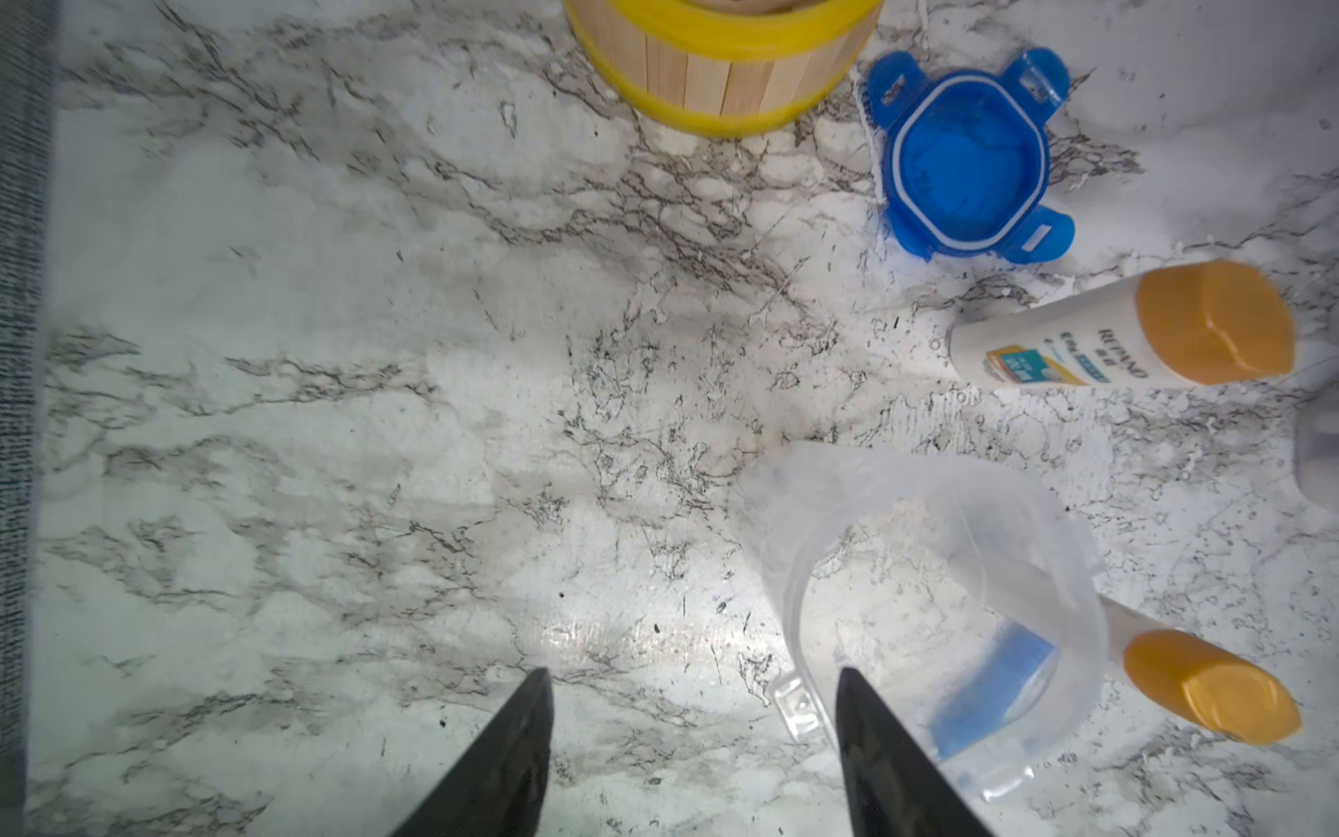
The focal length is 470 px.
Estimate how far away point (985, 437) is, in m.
0.251
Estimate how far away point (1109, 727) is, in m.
0.267
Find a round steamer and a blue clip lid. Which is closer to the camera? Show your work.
Round steamer: at (718, 74), depth ≈ 19.1 cm
Blue clip lid: at (964, 152), depth ≈ 23.8 cm
Compare the depths: 19.1 < 23.8
Closer: round steamer
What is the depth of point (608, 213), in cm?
23.1
